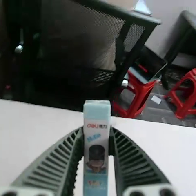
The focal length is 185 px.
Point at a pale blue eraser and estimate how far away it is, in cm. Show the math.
Pixel: (97, 118)
Endpoints: (83, 148), (108, 148)
Size in pixels = 108 − 83 = 25 px
True size ≈ 1.6 cm
Distance = focal length × true size / size in pixels = 185 × 1.6 / 25 = 11.8 cm
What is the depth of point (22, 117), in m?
0.455
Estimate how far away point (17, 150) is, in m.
0.401
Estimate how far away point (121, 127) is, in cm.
53.7
